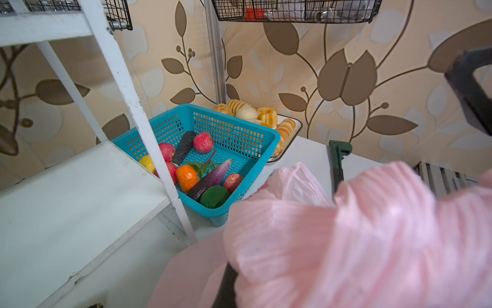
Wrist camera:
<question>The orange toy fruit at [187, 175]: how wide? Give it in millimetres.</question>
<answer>Somewhere near 45 mm.</answer>
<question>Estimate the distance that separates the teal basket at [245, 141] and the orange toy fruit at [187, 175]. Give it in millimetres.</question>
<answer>About 179 mm apart.</answer>
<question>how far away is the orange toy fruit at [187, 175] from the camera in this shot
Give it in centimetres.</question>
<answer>Estimated at 39.0 cm.</answer>
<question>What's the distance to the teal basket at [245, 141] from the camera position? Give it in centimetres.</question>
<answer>48.2 cm from the camera.</answer>
